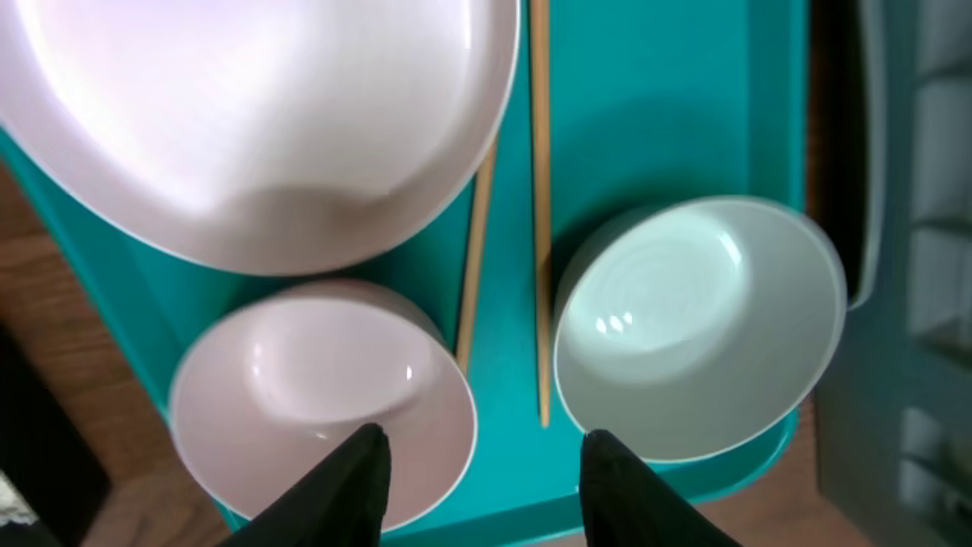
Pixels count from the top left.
For a straight-on approach to the teal tray near [679, 73], shift the end effector eight centimetres right and six centimetres up.
